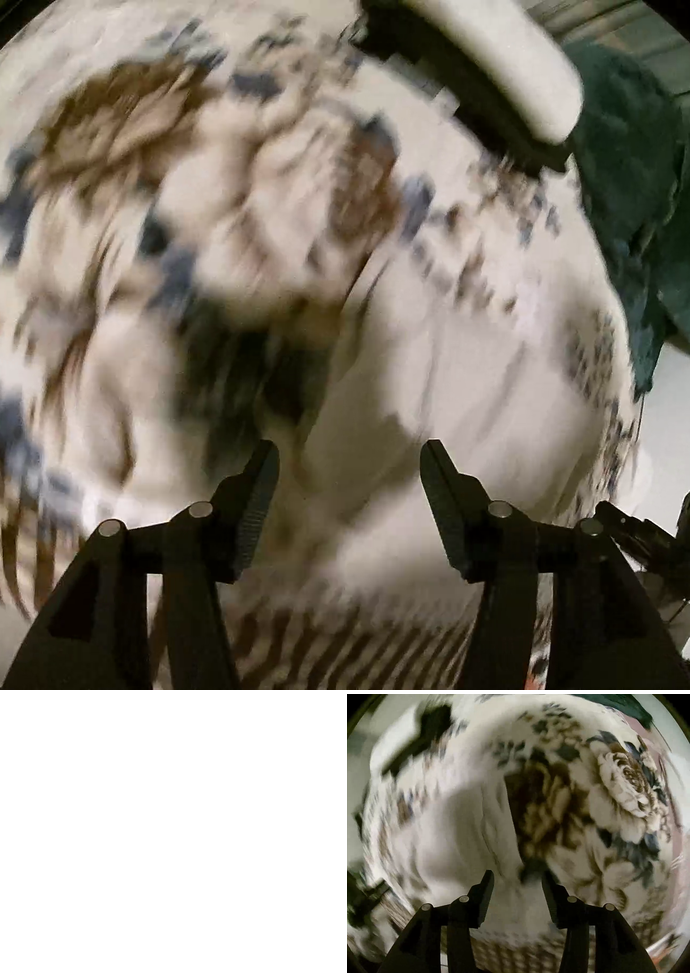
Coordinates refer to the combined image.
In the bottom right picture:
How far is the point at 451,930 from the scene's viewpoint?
0.141 feet

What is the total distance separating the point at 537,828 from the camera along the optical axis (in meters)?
0.193

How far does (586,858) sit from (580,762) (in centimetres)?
16.1

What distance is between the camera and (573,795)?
0.184 metres

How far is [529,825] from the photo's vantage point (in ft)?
0.642

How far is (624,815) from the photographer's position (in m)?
0.164

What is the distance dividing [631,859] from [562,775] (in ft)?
0.597

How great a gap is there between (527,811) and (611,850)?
14.8 cm

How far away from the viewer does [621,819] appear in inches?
6.53

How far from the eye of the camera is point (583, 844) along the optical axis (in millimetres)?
177

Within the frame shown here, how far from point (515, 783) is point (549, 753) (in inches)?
3.39

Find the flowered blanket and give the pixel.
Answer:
(625, 780)

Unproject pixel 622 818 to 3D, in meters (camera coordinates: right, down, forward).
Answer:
(0.172, -0.034, 0.165)

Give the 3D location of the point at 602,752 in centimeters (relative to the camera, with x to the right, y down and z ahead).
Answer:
(16.1, -16.5, 17.3)

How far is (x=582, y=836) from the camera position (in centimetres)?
17.9
